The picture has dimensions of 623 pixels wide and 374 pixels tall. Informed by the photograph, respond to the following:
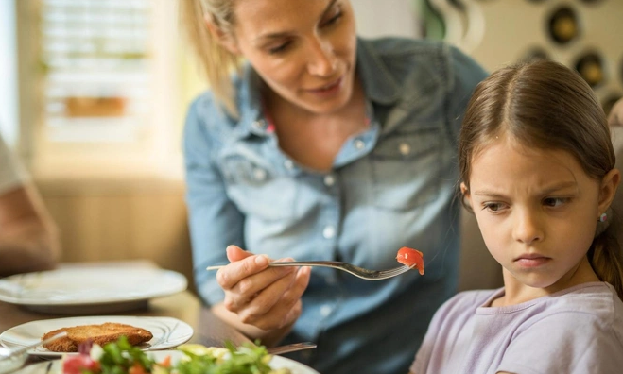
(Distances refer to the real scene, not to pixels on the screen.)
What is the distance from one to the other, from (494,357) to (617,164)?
338 millimetres

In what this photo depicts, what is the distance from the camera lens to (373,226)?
135 centimetres

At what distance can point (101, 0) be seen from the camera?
3.01 m

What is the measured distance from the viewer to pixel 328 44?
46.5 inches

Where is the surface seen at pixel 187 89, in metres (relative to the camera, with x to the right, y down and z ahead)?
(-0.56, -0.44, 3.11)

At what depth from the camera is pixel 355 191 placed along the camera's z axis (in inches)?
53.8

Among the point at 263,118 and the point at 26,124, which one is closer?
the point at 263,118

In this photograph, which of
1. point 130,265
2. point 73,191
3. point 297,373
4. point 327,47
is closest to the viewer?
point 297,373

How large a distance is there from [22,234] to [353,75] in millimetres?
949

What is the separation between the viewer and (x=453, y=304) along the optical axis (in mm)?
1052

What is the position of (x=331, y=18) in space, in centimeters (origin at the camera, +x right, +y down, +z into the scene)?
(3, -29, 118)

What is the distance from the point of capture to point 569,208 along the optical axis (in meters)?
0.80

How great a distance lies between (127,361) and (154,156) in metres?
2.55

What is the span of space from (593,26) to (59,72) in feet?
8.07

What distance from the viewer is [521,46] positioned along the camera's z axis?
10.1 ft

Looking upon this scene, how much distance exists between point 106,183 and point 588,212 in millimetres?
2411

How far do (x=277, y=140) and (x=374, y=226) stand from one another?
27 centimetres

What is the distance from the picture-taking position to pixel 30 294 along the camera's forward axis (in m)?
1.18

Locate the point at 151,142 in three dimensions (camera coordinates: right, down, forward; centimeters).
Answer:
(-74, -21, 315)

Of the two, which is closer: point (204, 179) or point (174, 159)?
point (204, 179)

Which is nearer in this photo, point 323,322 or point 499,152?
point 499,152

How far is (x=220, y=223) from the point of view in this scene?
1454 millimetres

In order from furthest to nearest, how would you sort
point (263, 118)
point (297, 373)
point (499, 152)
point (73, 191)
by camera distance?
point (73, 191) > point (263, 118) > point (499, 152) > point (297, 373)
